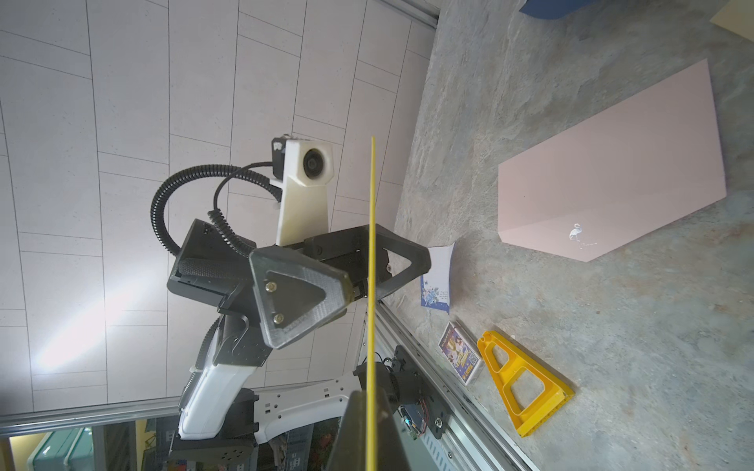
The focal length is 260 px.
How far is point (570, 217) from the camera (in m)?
0.342
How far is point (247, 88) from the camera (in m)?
0.601
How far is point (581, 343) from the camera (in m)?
0.321
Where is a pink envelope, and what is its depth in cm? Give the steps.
Location: (629, 170)
Edge pixels: (588, 118), (645, 233)
Span in pixels = √((645 − 588)² + (233 − 118)²) = 128 px
Real span ≈ 14.8 cm
Distance from the camera = focal length × real span / span in pixels = 260 × 14.8 / 128 = 30.1 cm
